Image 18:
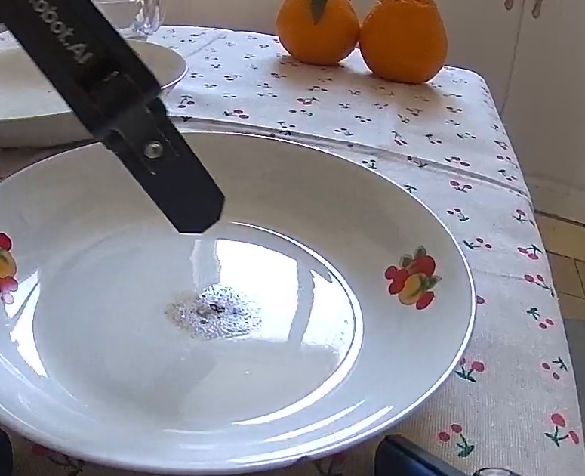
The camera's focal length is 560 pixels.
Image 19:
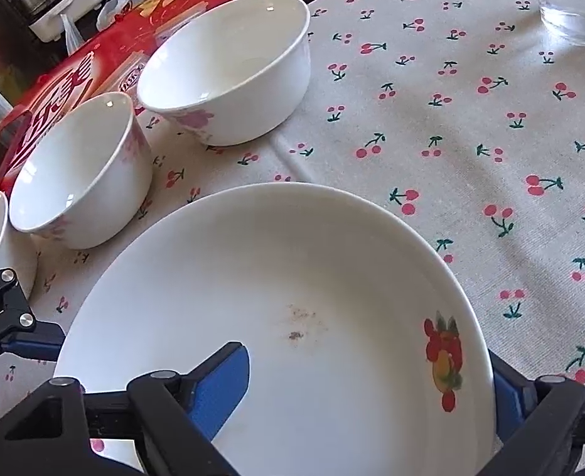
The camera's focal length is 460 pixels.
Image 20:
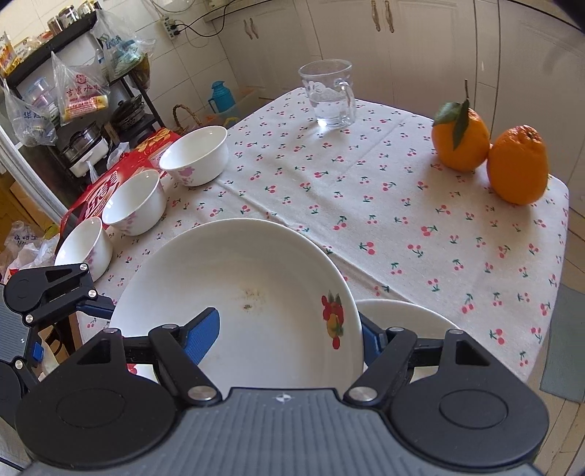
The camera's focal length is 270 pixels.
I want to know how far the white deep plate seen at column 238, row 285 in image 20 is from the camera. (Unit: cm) 16.6
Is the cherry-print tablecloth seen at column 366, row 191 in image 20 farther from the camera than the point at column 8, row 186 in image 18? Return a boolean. True
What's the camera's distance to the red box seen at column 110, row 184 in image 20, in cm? 59.5
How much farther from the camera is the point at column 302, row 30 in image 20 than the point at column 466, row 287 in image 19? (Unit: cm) 82.6
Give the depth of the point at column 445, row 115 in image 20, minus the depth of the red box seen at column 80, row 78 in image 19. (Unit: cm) -32.3
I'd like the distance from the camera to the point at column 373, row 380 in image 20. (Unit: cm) 6.2
